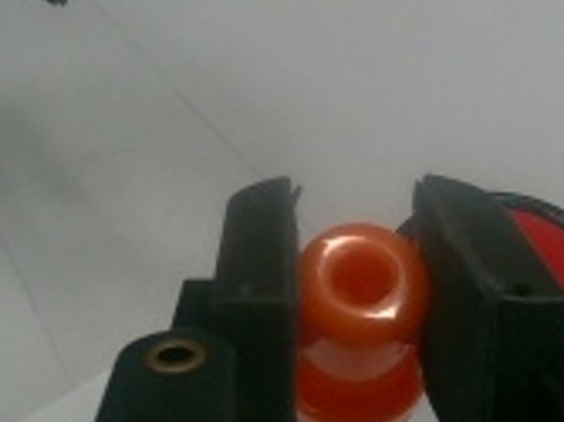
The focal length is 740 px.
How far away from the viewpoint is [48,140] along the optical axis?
0.309 metres

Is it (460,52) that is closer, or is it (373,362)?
(373,362)

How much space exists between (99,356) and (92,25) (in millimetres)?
207

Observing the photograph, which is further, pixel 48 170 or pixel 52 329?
pixel 48 170

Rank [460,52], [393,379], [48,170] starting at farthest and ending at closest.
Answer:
1. [460,52]
2. [48,170]
3. [393,379]

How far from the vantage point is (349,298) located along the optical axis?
0.091m

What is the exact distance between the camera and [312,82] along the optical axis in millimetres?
316

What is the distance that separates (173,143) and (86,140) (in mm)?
39

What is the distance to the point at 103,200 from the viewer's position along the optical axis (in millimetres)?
278

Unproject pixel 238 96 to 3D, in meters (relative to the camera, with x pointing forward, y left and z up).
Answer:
(0.316, 0.019, 0.050)

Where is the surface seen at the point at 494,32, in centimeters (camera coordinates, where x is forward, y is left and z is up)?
(32.7, -9.6, 8.1)

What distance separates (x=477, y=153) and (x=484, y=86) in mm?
43

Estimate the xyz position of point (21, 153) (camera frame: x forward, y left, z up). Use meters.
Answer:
(0.305, 0.108, 0.024)

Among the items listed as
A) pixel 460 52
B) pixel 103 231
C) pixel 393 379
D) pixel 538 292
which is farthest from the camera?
pixel 460 52

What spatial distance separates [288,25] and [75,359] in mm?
196

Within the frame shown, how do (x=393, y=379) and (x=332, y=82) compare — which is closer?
(x=393, y=379)

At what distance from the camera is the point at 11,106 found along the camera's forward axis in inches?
13.00

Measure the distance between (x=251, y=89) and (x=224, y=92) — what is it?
0.46 inches

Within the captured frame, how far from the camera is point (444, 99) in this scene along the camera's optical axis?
29.7cm

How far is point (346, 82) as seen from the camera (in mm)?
313

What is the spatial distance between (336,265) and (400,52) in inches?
9.80

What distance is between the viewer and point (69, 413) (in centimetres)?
21.3

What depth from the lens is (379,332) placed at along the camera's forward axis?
90 millimetres
